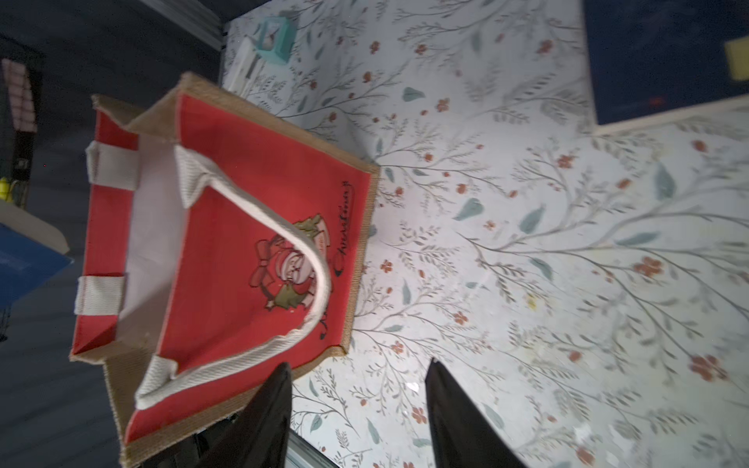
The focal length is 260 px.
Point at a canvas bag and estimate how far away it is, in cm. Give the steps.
Location: (230, 210)
Opposite edges: (212, 423), (237, 97)
Size in the image = √((237 - 212)² + (423 - 97)²) = 327 px
Real size ≈ 24.8 cm
Depth = focal length × real size / size in the image = 260 × 24.8 / 327 = 19.7 cm
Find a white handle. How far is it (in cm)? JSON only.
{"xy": [199, 172], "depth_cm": 16.6}
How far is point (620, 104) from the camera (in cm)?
23.1
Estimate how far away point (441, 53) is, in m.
0.33
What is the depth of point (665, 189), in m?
0.22
